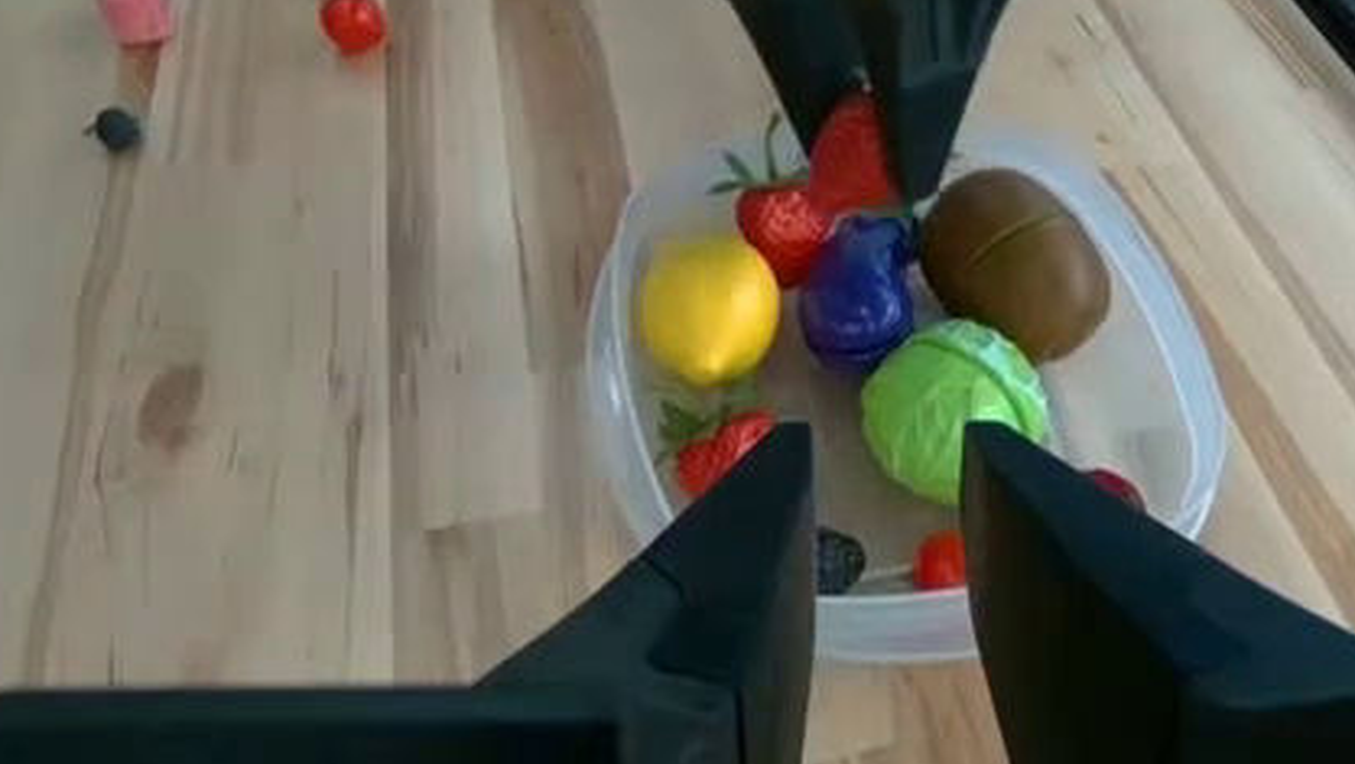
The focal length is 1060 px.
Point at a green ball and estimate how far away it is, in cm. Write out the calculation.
Location: (960, 378)
Edges: (878, 456), (1023, 358)
Size in pixels = sqrt((1023 - 878)^2 + (456 - 358)^2) = 175 px
Physical size ≈ 5.0 cm
Distance = focal length * physical size / size in pixels = 1060 * 5.0 / 175 = 30.3 cm
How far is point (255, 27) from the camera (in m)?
0.436
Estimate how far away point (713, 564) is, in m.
0.074
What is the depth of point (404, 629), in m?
0.287
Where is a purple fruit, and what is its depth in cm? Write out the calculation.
Location: (852, 297)
Edges: (800, 294), (908, 294)
Size in pixels = 908 - 800 = 108 px
Physical size ≈ 3.3 cm
Distance = focal length * physical size / size in pixels = 1060 * 3.3 / 108 = 32.4 cm
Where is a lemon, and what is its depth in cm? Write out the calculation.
Location: (706, 287)
Edges: (708, 238), (708, 385)
Size in pixels = 385 - 238 = 147 px
Physical size ≈ 4.5 cm
Distance = focal length * physical size / size in pixels = 1060 * 4.5 / 147 = 32.4 cm
